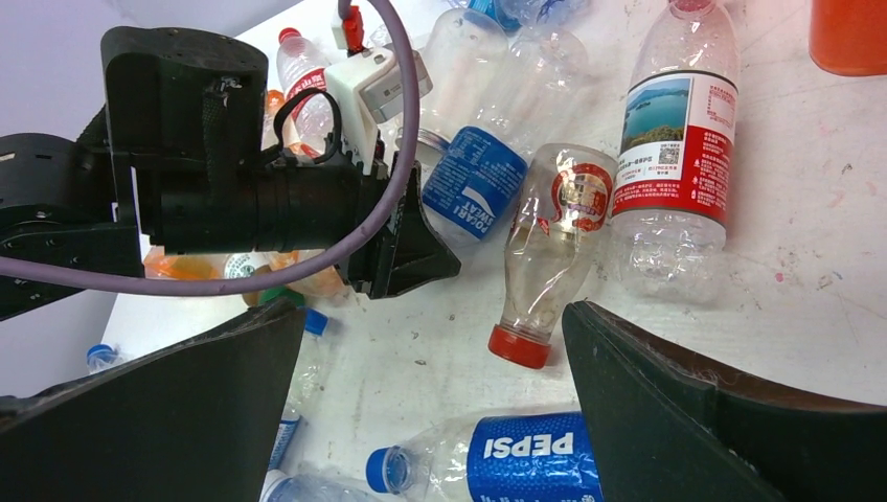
Knock the cap seen at x=527, y=352 into the orange plastic bottle seen at x=855, y=31: which way does the orange plastic bottle seen at x=855, y=31 go on camera, right or left? right
After a left-right flip of the image, is the orange plastic bottle seen at x=855, y=31 to the left or right of the cap seen at x=527, y=352? left
